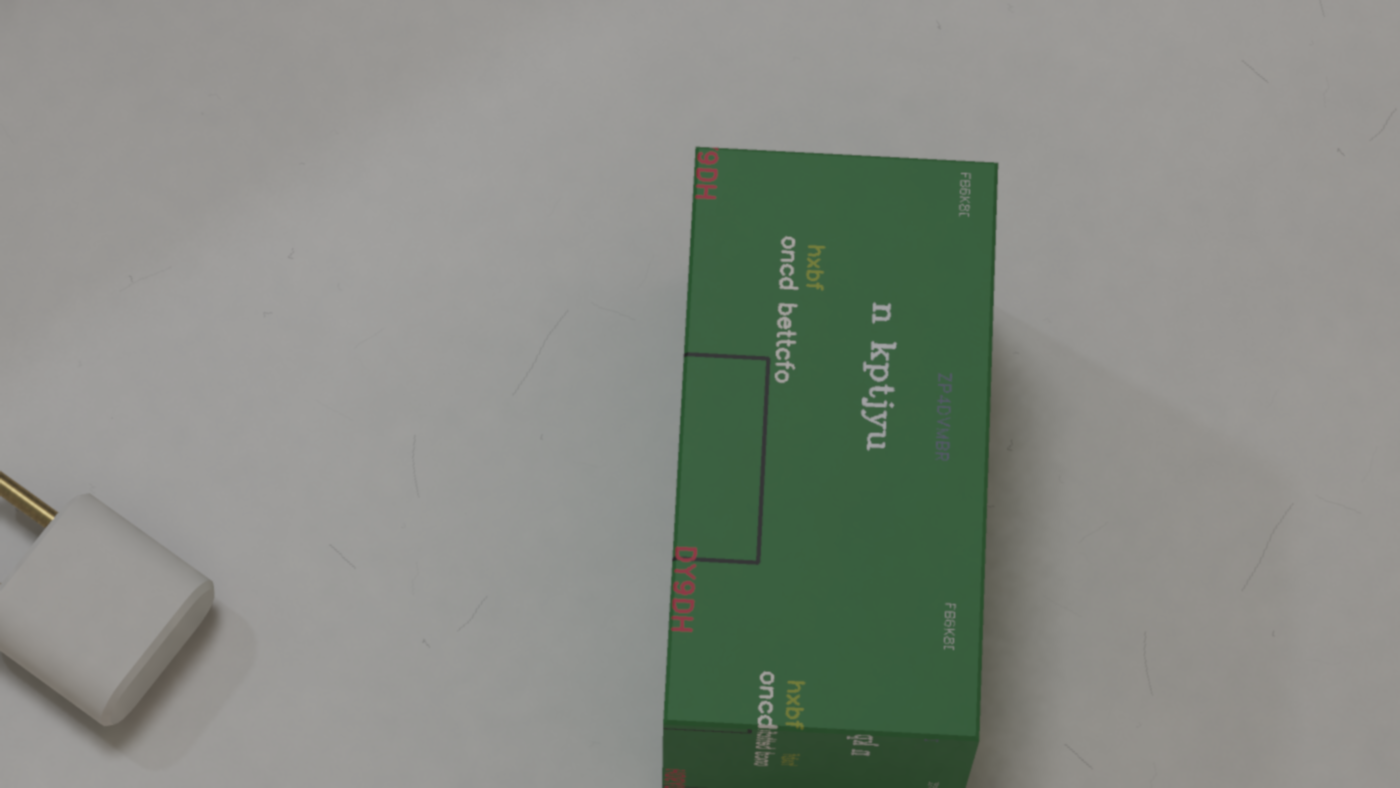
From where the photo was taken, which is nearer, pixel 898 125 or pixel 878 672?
pixel 878 672

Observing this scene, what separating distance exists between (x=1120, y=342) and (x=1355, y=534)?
64mm

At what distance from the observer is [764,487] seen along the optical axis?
858mm

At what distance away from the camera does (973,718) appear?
0.844m

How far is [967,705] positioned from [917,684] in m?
0.010

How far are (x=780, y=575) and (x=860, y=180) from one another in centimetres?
8.3

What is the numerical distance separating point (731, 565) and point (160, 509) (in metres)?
0.146

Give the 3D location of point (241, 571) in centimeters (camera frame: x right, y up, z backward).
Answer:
(-9.6, -3.7, -93.1)

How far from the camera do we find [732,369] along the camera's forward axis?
34.07 inches

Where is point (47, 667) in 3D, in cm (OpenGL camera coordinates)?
(-13.3, -5.6, -90.9)

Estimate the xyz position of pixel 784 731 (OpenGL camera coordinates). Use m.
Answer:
(0.016, -0.064, -0.844)

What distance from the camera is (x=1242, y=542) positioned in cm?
93.6

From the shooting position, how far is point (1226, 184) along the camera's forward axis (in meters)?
0.961

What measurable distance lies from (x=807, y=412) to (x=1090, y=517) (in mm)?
99

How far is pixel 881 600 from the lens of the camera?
851 millimetres

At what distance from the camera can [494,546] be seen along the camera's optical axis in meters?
0.934

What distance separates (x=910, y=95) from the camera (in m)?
0.967

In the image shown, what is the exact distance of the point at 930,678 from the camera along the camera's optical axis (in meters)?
0.846

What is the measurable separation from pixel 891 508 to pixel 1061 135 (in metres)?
0.140

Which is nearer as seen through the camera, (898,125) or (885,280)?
(885,280)

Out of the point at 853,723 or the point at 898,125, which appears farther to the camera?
the point at 898,125
